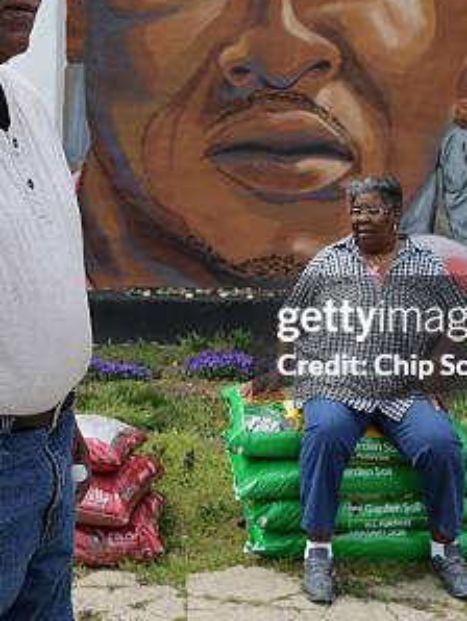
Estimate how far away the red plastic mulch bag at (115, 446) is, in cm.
409.6
